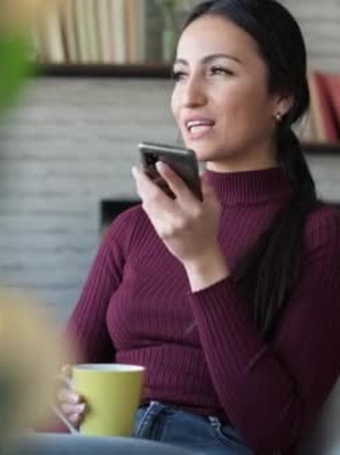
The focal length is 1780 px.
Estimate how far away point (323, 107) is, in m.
4.56
